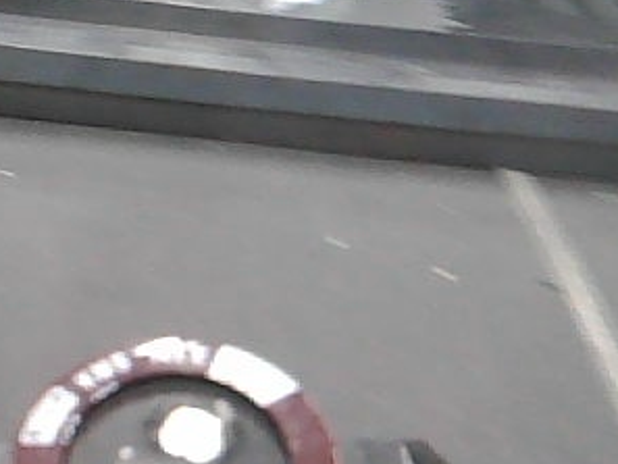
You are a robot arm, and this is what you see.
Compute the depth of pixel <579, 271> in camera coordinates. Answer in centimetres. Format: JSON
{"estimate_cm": 93.1}
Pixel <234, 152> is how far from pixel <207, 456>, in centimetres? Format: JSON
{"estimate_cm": 90.6}
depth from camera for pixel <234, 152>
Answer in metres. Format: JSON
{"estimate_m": 0.999}
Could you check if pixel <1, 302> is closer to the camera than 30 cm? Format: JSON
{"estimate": false}
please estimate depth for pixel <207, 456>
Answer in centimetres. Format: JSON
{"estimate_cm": 10.0}
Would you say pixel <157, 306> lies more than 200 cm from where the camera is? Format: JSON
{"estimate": false}
